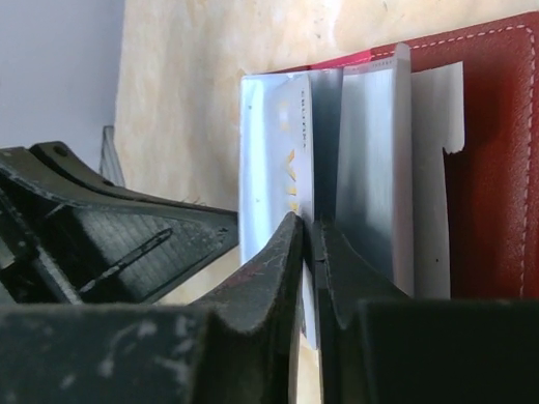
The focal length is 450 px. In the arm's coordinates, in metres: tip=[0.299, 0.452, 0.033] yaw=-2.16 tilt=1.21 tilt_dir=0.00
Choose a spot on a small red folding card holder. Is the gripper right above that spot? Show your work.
Small red folding card holder: at (532, 251)
Spot straight below the gripper: (352, 217)
Error right in the picture ≈ 0.070 m
Error up in the picture ≈ -0.002 m
Picture right, in the arm's axes = (cos(yaw), sin(yaw)) = (cos(-2.16), sin(-2.16)) = (-0.556, -0.831)
Picture up, in the arm's axes = (-sin(yaw), cos(yaw)) = (0.831, -0.556)
Move = error right * picture right + error up * picture up = 0.070 * (-0.556, -0.831) + (-0.002) * (0.831, -0.556) = (-0.041, -0.057) m
Target = tip + move = (0.299, 0.452) + (-0.041, -0.057) = (0.258, 0.395) m
Length of the move = sqrt((-0.041)^2 + (-0.057)^2) = 0.070 m
Lined up (within 0.02 m)? 0.070 >= 0.02, so no
